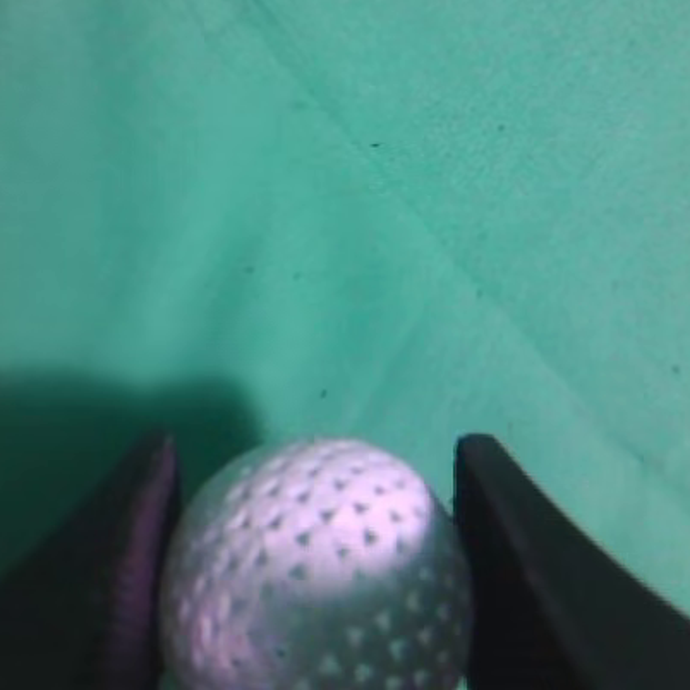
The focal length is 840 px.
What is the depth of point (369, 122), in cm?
20.1
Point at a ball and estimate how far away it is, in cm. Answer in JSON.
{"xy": [316, 574], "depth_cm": 9.5}
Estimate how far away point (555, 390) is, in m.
0.184
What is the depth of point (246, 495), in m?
0.104
